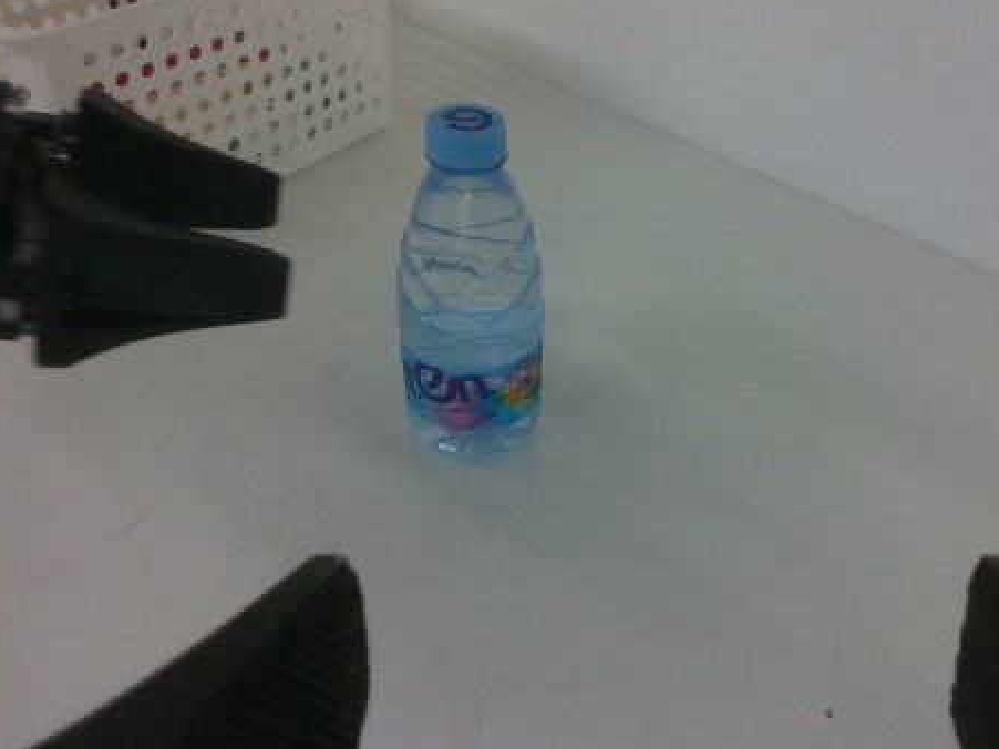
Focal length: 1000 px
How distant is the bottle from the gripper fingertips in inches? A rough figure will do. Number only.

12

